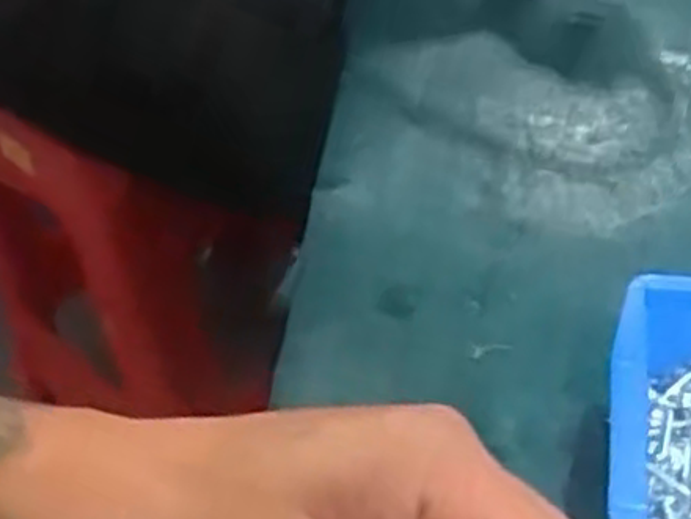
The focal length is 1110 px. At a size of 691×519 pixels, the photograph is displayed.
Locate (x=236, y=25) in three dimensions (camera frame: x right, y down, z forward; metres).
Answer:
(-0.066, -0.144, 0.711)

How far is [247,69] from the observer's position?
2.362 ft

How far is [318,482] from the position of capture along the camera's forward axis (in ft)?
0.82

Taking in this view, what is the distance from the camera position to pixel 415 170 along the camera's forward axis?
0.52 m

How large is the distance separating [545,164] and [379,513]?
29.4 cm

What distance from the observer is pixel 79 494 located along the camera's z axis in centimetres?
27.1

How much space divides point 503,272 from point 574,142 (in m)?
0.08

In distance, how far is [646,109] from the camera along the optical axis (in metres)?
0.54

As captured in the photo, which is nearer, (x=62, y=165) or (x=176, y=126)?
(x=176, y=126)

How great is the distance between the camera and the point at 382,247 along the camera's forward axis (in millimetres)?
484

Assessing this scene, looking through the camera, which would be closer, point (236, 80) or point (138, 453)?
point (138, 453)

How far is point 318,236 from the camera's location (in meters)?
0.49

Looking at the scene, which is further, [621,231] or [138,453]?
[621,231]

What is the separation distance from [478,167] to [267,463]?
0.28m

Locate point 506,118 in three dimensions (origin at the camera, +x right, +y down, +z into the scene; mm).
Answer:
(77, -67, 530)

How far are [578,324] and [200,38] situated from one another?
0.39 metres

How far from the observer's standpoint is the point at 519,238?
0.49 m

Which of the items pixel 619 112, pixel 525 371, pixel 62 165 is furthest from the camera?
pixel 62 165

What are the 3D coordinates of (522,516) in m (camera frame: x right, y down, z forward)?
(0.042, 0.062, 0.261)

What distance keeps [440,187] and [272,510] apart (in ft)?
0.93

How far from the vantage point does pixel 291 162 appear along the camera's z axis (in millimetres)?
737

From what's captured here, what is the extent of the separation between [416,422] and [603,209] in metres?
0.26

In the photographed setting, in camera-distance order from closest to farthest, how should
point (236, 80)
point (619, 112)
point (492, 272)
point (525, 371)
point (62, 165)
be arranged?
1. point (525, 371)
2. point (492, 272)
3. point (619, 112)
4. point (236, 80)
5. point (62, 165)
